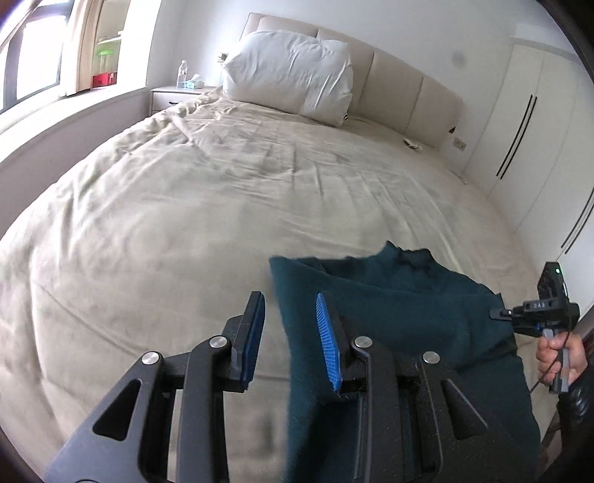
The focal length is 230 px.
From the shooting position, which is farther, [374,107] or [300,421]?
[374,107]

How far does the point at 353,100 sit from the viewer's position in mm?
1455

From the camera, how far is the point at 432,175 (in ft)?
3.08

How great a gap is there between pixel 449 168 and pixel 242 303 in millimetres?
1754

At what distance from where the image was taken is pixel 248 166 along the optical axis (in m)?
0.47

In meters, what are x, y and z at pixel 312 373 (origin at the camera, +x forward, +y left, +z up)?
(0.198, -0.022, -0.127)

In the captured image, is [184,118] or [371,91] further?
[371,91]

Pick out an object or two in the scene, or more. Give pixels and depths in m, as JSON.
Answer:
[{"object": "nightstand", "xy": [174, 94], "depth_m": 1.201}, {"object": "dark teal knit sweater", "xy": [401, 308], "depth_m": 0.288}, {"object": "white pillow", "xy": [293, 77], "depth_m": 0.843}, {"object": "beige bedspread", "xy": [185, 207], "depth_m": 0.323}]

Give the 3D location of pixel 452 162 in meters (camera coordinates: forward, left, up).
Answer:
(1.944, -1.780, 0.875)

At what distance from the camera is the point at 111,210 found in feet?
0.89

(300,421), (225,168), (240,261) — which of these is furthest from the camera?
(225,168)

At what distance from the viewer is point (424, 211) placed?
1.940 ft

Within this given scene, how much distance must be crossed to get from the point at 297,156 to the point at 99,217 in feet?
1.62

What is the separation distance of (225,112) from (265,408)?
2.940 ft

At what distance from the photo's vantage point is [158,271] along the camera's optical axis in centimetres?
23.5

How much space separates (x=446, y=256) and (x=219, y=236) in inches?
19.06

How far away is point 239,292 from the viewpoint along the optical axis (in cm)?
25.6

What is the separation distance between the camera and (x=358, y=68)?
1.29m
